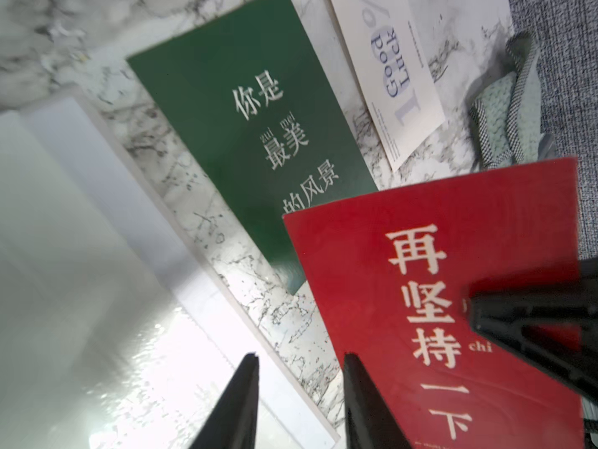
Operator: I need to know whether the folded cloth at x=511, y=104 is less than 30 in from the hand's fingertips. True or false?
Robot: true
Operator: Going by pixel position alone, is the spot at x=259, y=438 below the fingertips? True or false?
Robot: true
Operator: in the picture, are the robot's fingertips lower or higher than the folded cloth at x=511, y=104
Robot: lower
